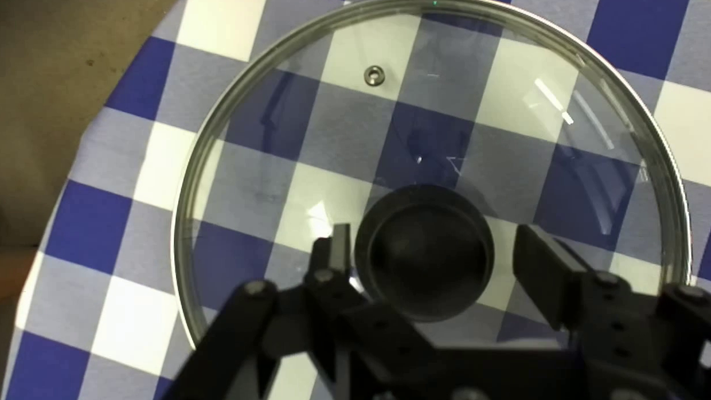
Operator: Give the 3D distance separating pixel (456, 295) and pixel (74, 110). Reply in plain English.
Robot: The actual distance between pixel (456, 295) and pixel (74, 110) is close to 114.2 cm.
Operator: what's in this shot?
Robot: A black gripper is over a clear pot lid with a round black knob, lying on a blue and white checked cloth.
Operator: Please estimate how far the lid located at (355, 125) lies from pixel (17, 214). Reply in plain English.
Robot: In the real scene, the lid located at (355, 125) and pixel (17, 214) are separated by 116.9 cm, point to point.
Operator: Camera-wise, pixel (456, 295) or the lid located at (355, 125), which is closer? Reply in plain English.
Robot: Depth-wise, of pixel (456, 295) and the lid located at (355, 125), the nearer is pixel (456, 295).
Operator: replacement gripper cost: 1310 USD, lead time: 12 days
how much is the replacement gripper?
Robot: The replacement gripper costs 1310 USD.
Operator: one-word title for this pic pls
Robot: Lid
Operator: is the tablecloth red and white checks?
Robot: No, blue and white.
